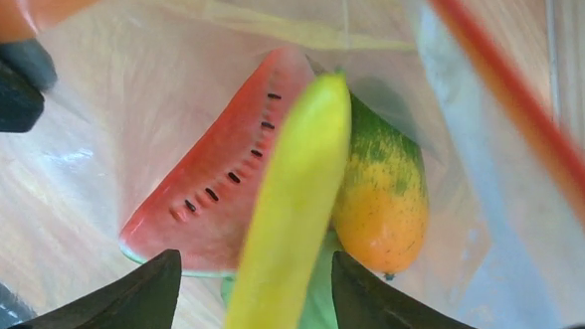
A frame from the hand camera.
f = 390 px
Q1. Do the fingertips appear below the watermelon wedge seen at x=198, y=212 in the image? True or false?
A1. True.

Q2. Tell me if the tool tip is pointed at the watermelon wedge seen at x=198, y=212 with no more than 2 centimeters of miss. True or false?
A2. False.

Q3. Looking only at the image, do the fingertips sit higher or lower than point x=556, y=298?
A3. The fingertips are higher in the image.

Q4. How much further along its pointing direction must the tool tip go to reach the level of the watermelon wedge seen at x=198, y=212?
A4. Along the tool axis, the watermelon wedge seen at x=198, y=212 sits beyond the tool tip by 1.4 inches.

